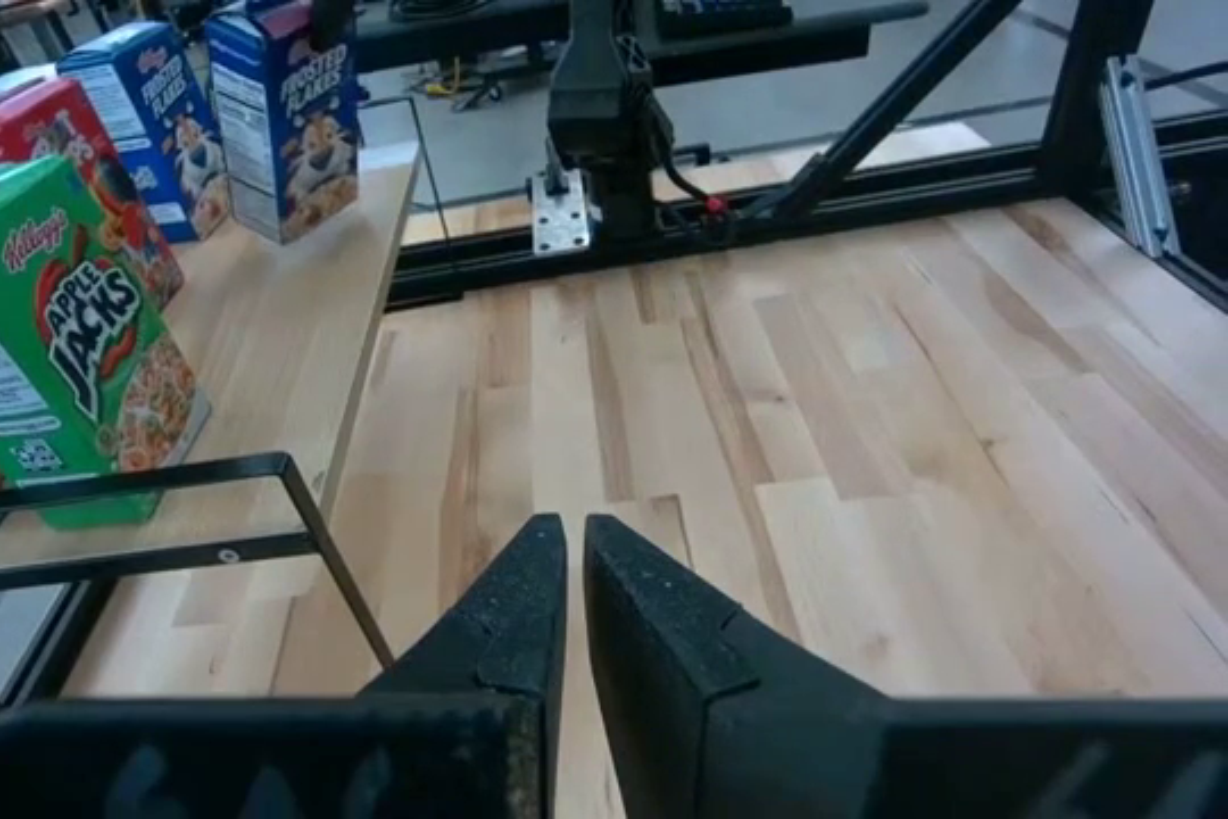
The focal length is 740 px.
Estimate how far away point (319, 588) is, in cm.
43.7
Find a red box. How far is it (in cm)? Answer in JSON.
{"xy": [32, 123], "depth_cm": 34.4}
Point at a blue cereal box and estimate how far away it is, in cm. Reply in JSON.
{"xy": [285, 89], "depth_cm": 39.3}
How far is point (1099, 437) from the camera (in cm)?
41.1
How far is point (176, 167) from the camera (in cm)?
47.2
